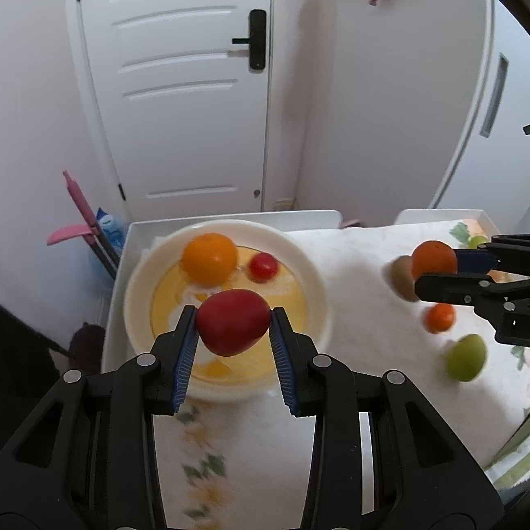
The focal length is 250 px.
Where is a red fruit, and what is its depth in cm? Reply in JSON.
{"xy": [232, 319], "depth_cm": 10.6}
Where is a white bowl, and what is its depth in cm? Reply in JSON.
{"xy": [257, 236], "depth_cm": 28.9}
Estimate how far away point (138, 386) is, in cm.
6.5
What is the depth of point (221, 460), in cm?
15.6
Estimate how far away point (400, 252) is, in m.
0.30
